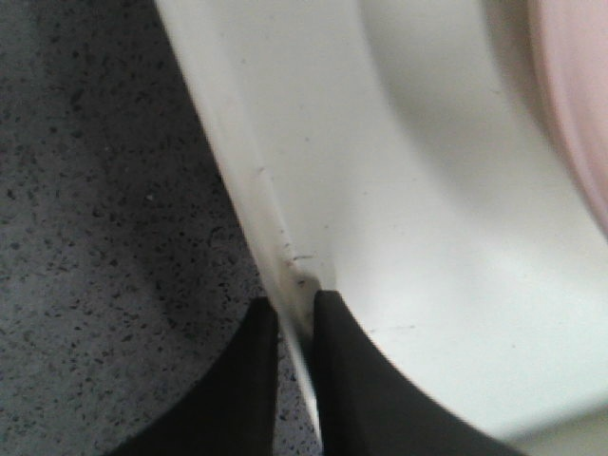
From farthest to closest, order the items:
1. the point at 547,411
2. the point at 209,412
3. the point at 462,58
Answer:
the point at 547,411 > the point at 462,58 > the point at 209,412

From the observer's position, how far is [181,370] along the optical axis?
17.0 centimetres

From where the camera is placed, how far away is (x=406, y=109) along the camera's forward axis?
0.129 m

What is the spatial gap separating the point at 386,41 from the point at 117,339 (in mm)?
133

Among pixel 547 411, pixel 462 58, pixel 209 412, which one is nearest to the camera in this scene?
pixel 209 412

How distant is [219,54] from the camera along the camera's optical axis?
11.7cm

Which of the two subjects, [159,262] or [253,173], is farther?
[159,262]

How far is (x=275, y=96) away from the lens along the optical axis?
12.2 centimetres

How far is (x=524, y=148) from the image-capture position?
13.5cm

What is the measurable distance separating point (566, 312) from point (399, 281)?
5.6cm

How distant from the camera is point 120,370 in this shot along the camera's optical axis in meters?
0.169

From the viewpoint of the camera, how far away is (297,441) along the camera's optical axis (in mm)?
177

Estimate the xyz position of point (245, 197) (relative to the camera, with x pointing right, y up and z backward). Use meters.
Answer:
(-0.014, 0.003, -0.131)

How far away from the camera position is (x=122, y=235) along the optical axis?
15.8cm

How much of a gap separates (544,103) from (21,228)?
0.511 feet

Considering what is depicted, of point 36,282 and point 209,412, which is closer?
point 209,412

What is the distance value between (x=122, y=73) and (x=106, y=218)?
47 millimetres

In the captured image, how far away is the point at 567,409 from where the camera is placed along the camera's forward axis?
0.151 metres

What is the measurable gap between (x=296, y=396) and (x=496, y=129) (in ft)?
0.375

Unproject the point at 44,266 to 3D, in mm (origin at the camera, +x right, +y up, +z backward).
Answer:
(-79, -19, -149)

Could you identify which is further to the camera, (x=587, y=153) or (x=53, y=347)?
(x=53, y=347)

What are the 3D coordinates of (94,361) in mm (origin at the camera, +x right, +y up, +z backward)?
(-72, -55, -169)

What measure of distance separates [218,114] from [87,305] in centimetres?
8.7
